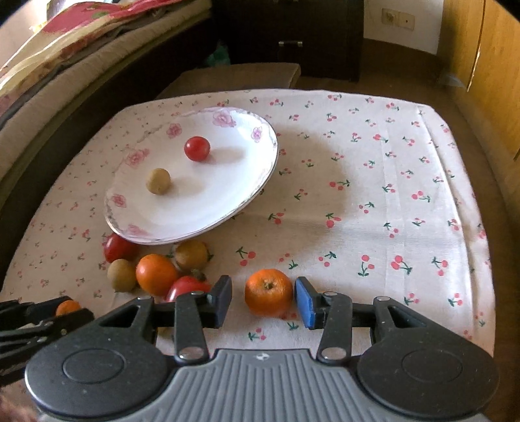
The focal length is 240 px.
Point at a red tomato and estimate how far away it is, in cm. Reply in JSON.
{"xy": [197, 149], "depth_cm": 23.9}
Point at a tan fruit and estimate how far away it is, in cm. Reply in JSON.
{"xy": [157, 181], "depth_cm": 22.3}
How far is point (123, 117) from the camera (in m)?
0.383
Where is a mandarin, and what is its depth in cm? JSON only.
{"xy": [268, 292], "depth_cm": 13.3}
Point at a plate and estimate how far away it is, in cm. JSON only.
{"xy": [260, 181], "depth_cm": 18.9}
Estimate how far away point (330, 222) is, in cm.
19.7
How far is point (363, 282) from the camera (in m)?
0.165
